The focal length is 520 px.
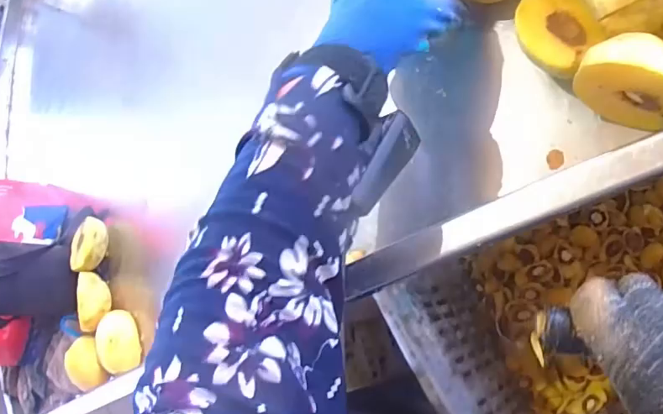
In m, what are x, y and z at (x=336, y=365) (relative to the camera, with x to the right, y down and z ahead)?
(0.000, 0.079, 0.255)

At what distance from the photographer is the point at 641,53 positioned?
221 mm

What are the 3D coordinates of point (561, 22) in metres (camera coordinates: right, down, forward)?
(0.133, -0.118, 0.281)

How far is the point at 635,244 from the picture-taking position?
1.805ft

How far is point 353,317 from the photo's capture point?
2.179ft

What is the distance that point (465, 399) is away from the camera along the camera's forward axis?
1.601 feet

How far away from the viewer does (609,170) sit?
245 mm

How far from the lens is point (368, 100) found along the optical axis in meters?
0.27

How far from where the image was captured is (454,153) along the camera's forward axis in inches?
13.88

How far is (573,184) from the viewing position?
258 mm

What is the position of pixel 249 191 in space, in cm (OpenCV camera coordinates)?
(-4.0, -0.8, 24.9)

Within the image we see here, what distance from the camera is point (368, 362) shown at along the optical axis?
648mm
